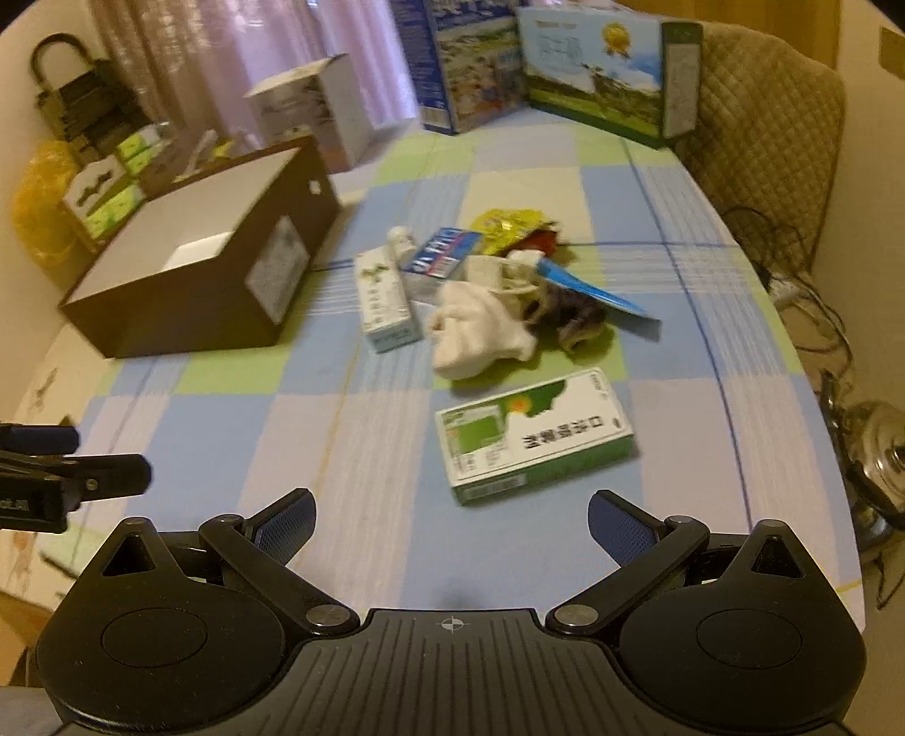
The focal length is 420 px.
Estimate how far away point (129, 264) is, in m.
0.461
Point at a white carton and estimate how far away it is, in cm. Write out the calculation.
Position in the image: (388, 323)
Opposite edges: (360, 306), (404, 291)
Span in the image = √((404 - 360)² + (306 - 291)²) = 46 px
True span ≈ 3.9 cm
Depth = focal length · true span / span in the image = 420 · 3.9 / 46 = 35.6 cm
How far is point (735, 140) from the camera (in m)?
0.518
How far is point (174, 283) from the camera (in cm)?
30.5
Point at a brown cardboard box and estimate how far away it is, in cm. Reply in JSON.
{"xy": [205, 266], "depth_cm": 28.9}
